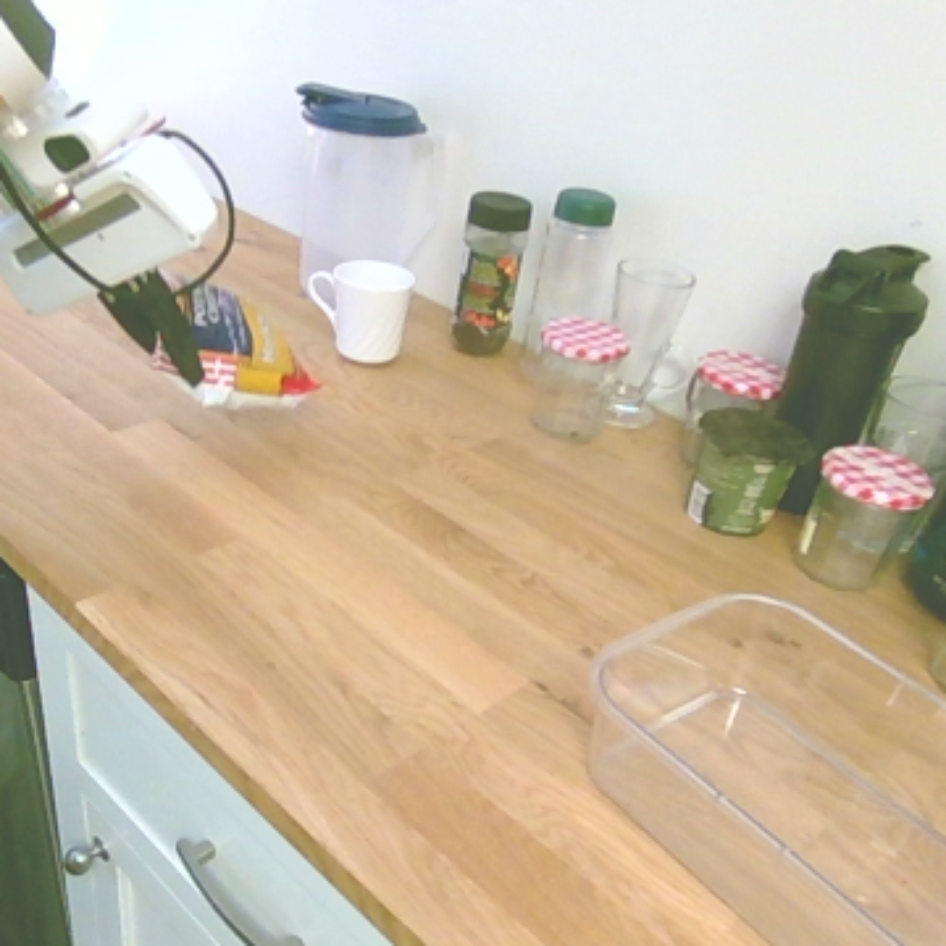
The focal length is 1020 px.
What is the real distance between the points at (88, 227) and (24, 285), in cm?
9.6
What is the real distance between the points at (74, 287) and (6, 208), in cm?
7.8
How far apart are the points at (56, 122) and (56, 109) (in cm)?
1.1
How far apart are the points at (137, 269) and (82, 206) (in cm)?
5.5
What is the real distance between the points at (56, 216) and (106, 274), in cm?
5.3
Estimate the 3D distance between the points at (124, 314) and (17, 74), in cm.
21.0
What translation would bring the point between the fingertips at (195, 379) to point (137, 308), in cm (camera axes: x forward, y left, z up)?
-4.8, 3.6, 4.3
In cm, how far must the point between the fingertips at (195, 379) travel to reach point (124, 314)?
7.4
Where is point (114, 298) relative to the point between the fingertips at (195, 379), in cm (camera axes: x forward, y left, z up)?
-4.6, 5.4, 5.2
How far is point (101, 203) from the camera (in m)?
0.712
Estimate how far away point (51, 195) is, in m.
0.711
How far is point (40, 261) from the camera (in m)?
0.772
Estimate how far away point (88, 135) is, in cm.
65.9
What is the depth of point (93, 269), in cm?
75.6
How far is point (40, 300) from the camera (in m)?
0.803
